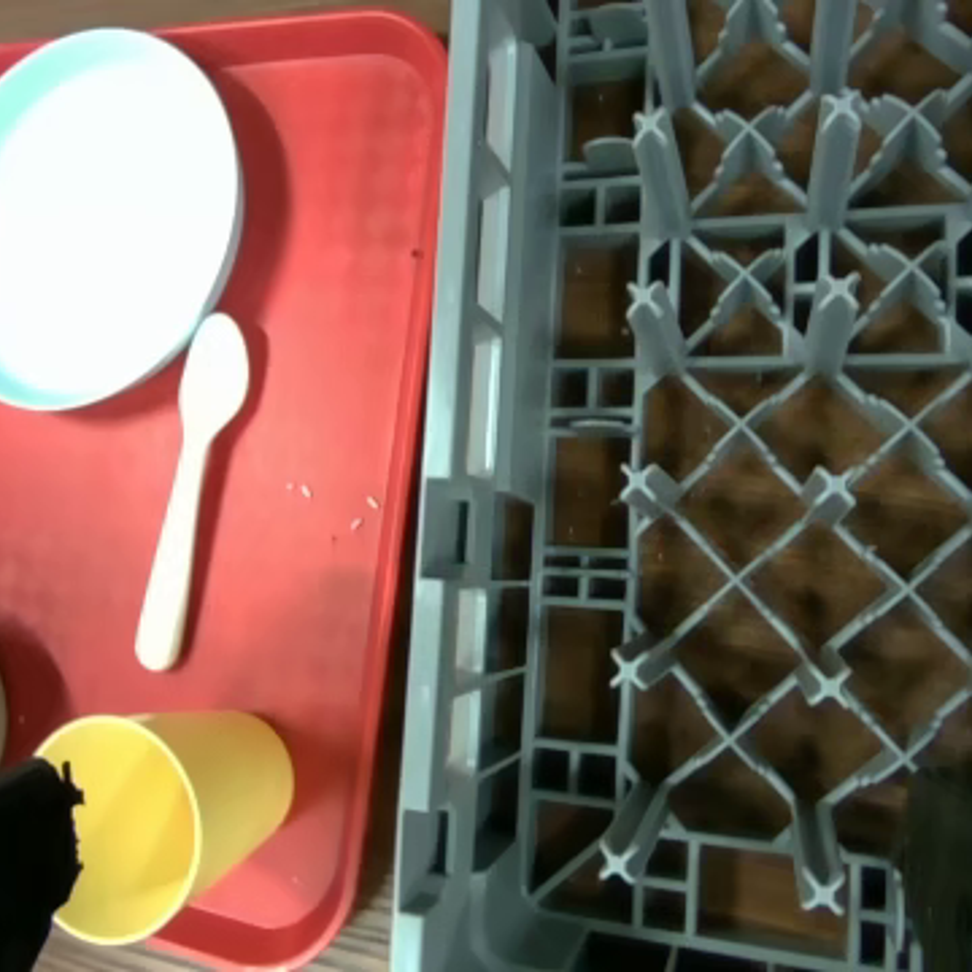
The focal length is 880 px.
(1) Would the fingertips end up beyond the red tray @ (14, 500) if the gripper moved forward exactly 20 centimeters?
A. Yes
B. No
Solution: B. No
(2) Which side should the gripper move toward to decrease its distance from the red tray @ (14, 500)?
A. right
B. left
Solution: B. left
